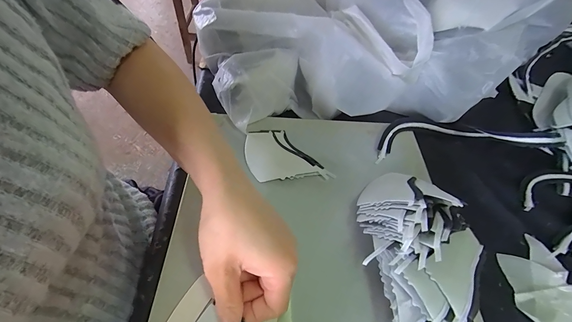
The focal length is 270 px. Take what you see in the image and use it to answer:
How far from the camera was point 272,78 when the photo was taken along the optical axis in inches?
13.91

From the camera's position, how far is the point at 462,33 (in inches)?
12.71

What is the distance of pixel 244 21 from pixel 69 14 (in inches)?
7.67

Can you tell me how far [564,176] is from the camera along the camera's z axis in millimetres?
362

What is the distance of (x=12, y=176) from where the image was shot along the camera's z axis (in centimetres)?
13.1

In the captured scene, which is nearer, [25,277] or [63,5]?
[25,277]

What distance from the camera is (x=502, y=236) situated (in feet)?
1.03

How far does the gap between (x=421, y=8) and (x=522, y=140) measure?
8.50 inches

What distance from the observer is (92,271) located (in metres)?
0.22

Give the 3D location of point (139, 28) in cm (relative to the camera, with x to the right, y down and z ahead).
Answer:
(-13.6, -12.4, 25.1)

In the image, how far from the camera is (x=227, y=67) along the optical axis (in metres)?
0.35

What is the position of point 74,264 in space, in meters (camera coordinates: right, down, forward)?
(-0.160, 0.078, 0.204)

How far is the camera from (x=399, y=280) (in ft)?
0.72

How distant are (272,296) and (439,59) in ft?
1.10

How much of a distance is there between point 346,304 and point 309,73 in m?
0.28

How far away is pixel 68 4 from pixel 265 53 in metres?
0.21

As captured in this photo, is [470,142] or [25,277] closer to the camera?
[25,277]

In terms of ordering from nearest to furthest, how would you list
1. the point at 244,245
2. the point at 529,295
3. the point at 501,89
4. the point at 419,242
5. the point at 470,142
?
1. the point at 244,245
2. the point at 419,242
3. the point at 529,295
4. the point at 470,142
5. the point at 501,89

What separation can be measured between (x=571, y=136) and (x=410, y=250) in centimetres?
36.3

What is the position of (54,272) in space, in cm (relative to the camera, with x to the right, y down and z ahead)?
(-13.2, 6.3, 15.3)

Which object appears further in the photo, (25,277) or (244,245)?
(244,245)

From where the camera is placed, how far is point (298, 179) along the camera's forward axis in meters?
0.31

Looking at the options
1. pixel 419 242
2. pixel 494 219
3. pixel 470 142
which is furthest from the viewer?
pixel 470 142
